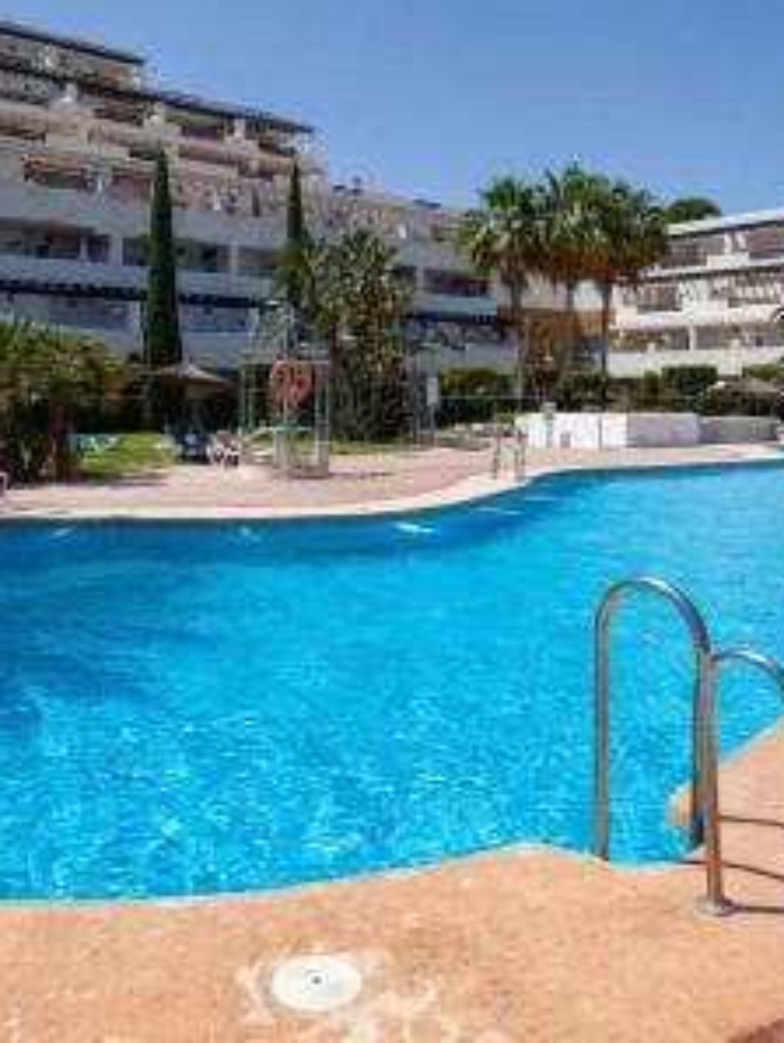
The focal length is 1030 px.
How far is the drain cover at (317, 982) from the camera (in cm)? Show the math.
Endpoints: (269, 984), (364, 980)
Real span ~ 27.7 cm
Span in the image = sqrt((364 - 269)**2 + (984 - 980)**2) = 95 px
Depth = focal length * real span / span in the image = 1030 * 27.7 / 95 = 300.3 cm
